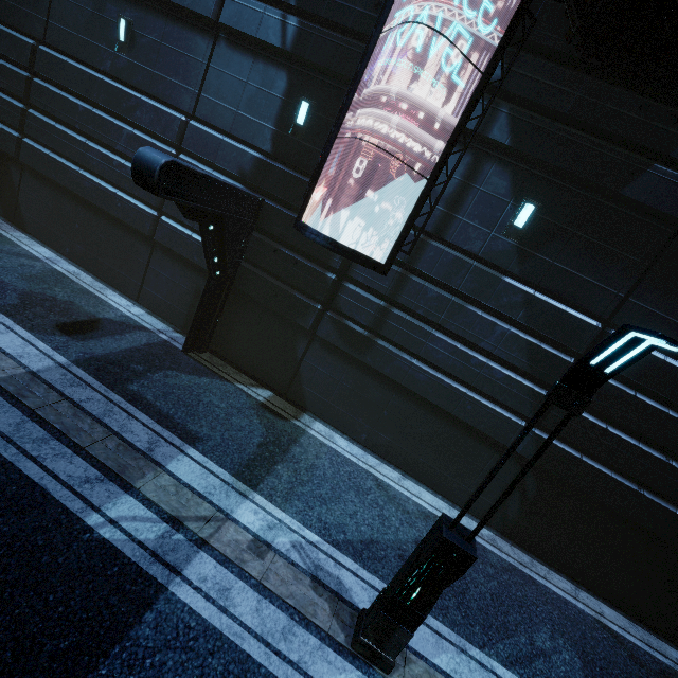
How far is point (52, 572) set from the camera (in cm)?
423

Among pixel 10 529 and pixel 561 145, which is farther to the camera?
pixel 561 145

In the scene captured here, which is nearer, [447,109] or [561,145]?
[561,145]

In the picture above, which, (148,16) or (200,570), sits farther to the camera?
(148,16)

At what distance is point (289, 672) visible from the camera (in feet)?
14.5

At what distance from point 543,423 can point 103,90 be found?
15.4 m

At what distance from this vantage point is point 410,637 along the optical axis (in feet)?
15.5

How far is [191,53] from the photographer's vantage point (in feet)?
30.7

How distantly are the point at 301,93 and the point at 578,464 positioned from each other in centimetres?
1150

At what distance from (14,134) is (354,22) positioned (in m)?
11.8

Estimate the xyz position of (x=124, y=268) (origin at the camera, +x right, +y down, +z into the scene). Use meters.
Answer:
(-7.15, -2.35, 11.30)

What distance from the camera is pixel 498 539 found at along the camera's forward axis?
897 cm

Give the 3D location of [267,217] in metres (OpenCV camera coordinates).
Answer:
(-1.97, -3.33, 9.32)

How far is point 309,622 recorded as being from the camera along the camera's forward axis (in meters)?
5.09

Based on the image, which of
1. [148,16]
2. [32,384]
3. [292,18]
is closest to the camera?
[32,384]

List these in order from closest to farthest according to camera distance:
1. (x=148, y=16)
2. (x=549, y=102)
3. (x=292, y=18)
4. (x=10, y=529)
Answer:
(x=10, y=529), (x=549, y=102), (x=292, y=18), (x=148, y=16)

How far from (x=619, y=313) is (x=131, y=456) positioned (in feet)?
34.4

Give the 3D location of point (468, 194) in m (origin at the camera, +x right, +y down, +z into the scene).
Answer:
(3.07, -3.42, 8.01)

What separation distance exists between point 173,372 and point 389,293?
19.8 ft

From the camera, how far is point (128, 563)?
469cm

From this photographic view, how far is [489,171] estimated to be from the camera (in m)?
7.80

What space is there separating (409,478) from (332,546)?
382 cm

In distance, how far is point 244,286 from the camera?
9891 mm
